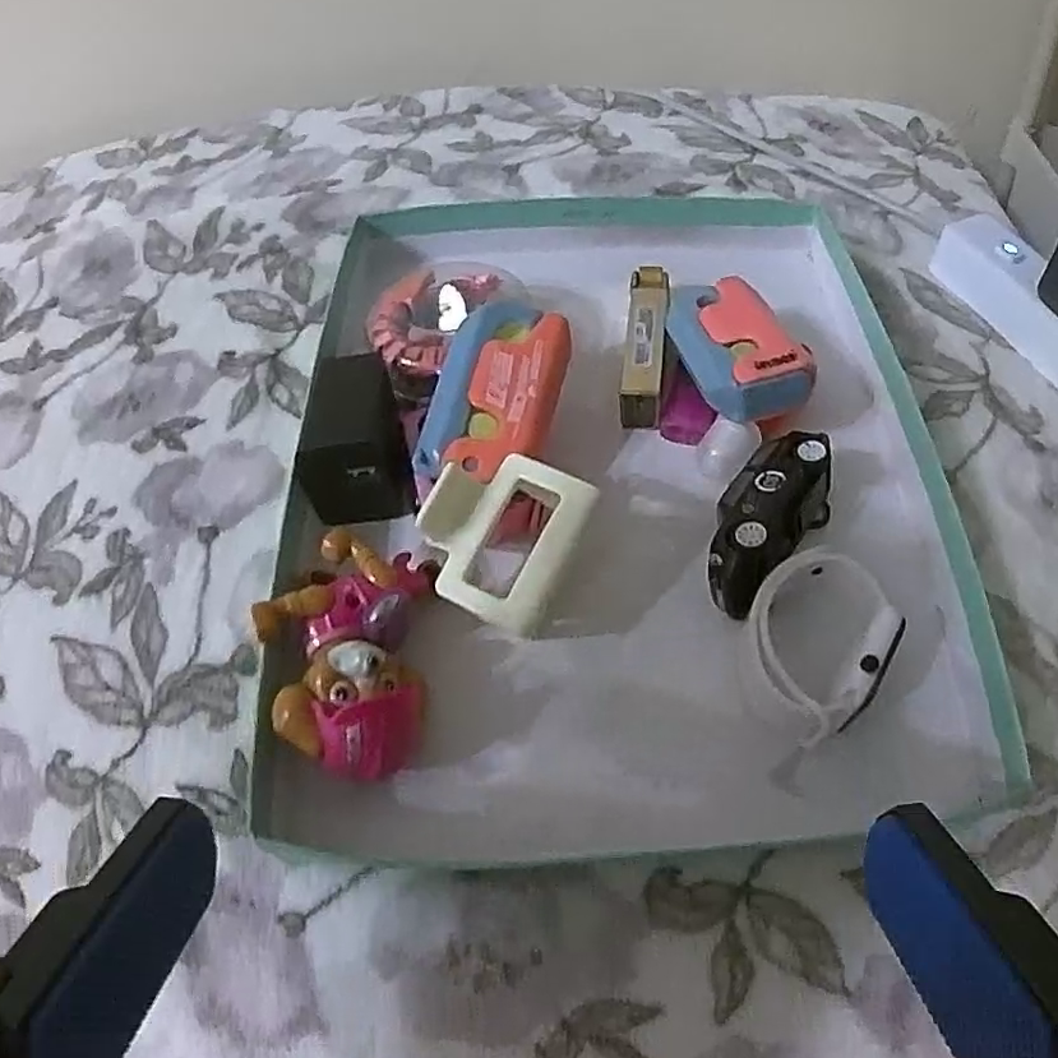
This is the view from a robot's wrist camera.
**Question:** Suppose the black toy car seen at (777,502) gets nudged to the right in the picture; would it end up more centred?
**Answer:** No.

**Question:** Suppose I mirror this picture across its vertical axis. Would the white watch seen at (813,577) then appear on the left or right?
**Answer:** Left.

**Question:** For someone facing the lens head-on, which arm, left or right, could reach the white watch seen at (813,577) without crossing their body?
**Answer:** Left.

